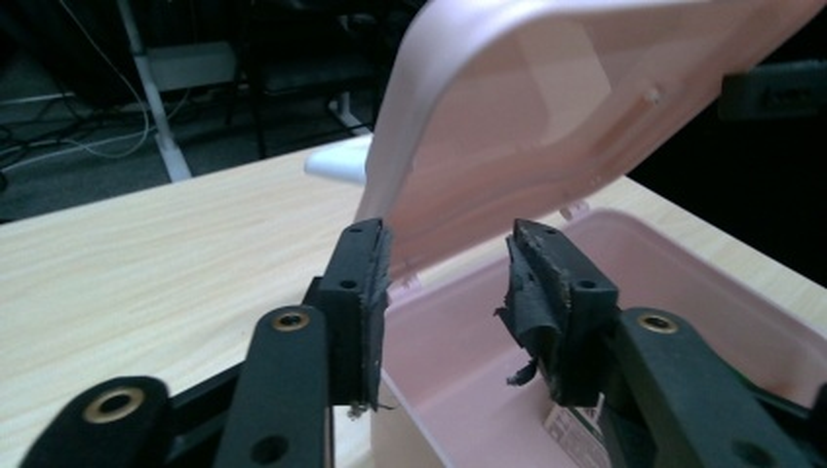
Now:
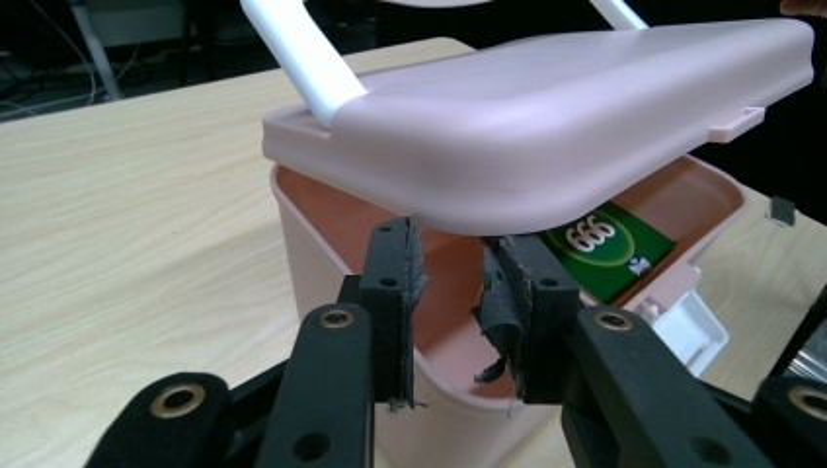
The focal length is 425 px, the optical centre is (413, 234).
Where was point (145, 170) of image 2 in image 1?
[212, 259]
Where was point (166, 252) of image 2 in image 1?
[236, 356]
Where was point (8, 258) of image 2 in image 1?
[91, 359]
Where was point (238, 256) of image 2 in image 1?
hidden
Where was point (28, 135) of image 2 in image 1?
[106, 219]
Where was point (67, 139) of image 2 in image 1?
[141, 223]
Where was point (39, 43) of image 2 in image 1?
[102, 86]
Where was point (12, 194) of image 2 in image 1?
[94, 285]
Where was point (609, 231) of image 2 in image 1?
hidden
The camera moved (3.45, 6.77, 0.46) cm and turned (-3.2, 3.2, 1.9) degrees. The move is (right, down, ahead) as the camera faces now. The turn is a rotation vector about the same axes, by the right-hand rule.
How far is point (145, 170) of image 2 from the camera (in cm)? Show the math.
In image 1: (212, 259)
Lens distortion: small
Without the rotation = (212, 259) rotated by (3.2, -3.2, -1.9) degrees = (183, 243)
Disparity in y = 243 - 170 = 73 px
Pixels from centre = 243 - 234 = 9 px
Depth = (focal length × move down - pixels from centre × move ahead) / disparity = (425 × 6.77 - 9 × 0.46) / 73 = (2877.25 - 4.14) / 73 = 2873.11 / 73 = 39.4 cm
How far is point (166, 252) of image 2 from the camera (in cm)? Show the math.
In image 1: (236, 356)
Lens distortion: small
Without the rotation = (236, 356) rotated by (3.2, -3.2, -1.9) degrees = (214, 340)
Disparity in y = 340 - 252 = 88 px
Pixels from centre = 340 - 234 = 106 px
Depth = (focal length × move down - pixels from centre × move ahead) / disparity = (425 × 6.77 - 106 × 0.46) / 88 = (2877.25 - 48.76) / 88 = 2828.49 / 88 = 32.1 cm
